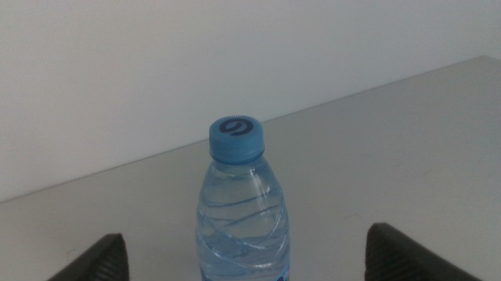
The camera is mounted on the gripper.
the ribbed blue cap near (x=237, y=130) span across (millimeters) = 31
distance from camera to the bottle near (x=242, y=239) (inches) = 9.7
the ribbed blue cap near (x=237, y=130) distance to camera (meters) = 0.226
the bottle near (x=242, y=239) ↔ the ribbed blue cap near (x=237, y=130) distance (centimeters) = 6.9
